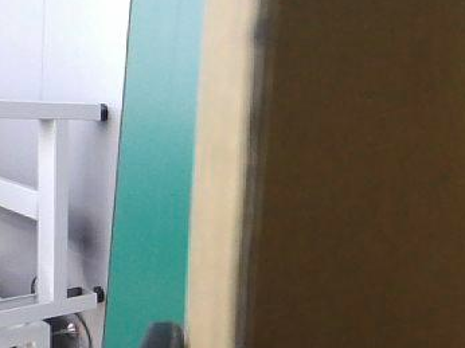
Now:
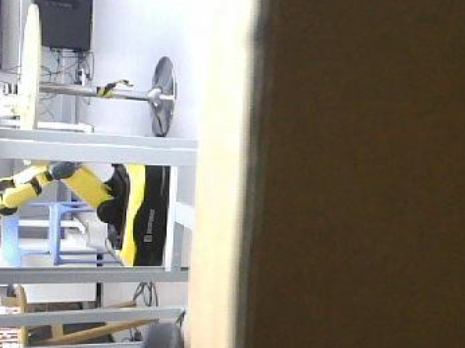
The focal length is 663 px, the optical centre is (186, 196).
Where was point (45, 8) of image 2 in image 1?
out of view
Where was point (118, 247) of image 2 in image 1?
out of view
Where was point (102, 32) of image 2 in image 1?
out of view
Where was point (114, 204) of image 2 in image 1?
out of view
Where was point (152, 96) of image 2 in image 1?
out of view
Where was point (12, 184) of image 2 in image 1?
out of view
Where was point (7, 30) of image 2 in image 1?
out of view
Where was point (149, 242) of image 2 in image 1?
out of view
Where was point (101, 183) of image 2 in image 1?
out of view
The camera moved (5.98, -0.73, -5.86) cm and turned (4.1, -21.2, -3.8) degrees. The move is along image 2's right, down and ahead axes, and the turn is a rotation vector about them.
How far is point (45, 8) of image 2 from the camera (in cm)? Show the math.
Match in image 1: out of view, so can't triangulate
Depth ≈ 539.6 cm
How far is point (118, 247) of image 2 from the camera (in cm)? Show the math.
Match in image 1: out of view, so can't triangulate
Depth ≈ 350.4 cm
